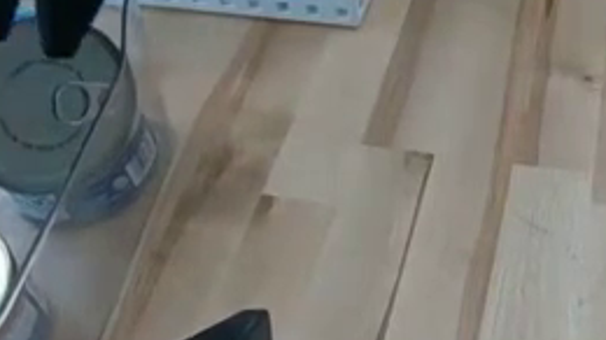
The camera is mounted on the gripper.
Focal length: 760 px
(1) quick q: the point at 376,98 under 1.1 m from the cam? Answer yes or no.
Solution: Yes.
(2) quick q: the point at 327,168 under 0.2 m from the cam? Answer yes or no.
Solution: No.
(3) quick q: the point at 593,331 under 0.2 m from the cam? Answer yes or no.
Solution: No.
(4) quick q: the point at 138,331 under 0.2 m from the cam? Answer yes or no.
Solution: No.
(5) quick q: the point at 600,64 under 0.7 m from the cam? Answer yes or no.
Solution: Yes.
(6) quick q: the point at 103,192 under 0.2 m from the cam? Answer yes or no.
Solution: No.
